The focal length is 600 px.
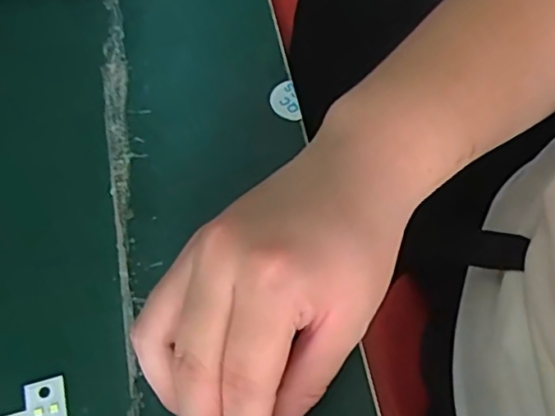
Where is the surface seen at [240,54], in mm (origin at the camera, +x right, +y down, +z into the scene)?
(-21, -90, 357)

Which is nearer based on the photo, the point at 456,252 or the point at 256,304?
the point at 256,304

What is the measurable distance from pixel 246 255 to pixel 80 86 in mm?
291

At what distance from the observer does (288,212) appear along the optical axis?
223 mm

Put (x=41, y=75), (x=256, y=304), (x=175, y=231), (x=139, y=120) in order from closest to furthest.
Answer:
1. (x=256, y=304)
2. (x=175, y=231)
3. (x=139, y=120)
4. (x=41, y=75)

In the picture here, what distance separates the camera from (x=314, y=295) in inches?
8.41

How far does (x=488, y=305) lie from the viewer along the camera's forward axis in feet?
1.06

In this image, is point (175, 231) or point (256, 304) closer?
point (256, 304)

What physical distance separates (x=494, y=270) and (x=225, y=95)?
17.8 cm

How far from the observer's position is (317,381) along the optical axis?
23.7cm

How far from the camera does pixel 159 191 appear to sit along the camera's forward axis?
309 millimetres

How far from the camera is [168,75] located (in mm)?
353

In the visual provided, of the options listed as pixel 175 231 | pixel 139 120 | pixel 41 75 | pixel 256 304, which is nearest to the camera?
pixel 256 304

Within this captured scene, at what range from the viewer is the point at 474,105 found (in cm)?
26.8

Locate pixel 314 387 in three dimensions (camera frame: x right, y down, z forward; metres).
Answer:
(0.015, 0.071, 0.236)

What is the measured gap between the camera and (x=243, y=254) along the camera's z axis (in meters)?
0.21

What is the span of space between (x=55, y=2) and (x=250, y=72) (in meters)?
0.15

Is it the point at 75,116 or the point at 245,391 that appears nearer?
the point at 245,391

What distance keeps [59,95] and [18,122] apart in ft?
0.12

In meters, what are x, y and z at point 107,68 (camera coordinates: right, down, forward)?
(-0.096, -0.079, 0.346)

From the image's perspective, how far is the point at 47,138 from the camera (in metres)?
0.46

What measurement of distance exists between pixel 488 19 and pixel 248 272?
0.601 feet

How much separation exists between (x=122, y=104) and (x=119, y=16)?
6.7cm
